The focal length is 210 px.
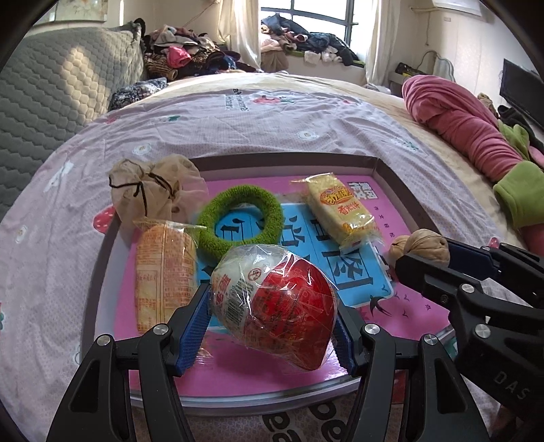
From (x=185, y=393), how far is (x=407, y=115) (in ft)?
3.338

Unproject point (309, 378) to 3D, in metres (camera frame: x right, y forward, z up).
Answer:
(0.026, 0.109, -0.093)

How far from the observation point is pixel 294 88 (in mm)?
707

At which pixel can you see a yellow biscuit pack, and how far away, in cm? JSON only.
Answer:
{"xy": [342, 209], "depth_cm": 17.4}

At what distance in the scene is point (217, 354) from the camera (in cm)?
11.8

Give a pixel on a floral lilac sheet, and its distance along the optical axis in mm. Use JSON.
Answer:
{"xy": [238, 122], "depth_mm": 334}

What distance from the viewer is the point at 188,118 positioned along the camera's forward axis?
14.19 inches

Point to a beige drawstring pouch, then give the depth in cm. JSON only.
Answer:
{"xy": [150, 190], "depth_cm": 14.6}

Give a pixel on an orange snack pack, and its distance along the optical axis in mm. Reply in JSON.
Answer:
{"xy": [165, 272], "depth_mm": 116}

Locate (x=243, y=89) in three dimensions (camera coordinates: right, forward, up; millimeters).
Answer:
(-78, 539, 443)

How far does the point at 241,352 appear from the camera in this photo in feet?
0.394

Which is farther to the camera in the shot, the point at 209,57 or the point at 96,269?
the point at 209,57

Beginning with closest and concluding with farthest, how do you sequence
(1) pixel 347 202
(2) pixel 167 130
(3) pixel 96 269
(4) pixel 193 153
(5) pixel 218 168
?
(3) pixel 96 269, (1) pixel 347 202, (5) pixel 218 168, (4) pixel 193 153, (2) pixel 167 130

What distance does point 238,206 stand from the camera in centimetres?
20.5

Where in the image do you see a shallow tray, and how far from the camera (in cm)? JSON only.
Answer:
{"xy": [286, 159], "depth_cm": 23.1}

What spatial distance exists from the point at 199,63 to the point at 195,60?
0.135 feet

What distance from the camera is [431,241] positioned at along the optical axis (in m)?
0.094

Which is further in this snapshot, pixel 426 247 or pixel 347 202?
pixel 347 202

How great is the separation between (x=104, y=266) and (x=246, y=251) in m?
0.126

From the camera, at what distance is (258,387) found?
0.105 metres

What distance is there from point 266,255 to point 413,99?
0.879m

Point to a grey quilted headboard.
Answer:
[51, 88]

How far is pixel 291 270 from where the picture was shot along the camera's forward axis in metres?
0.089
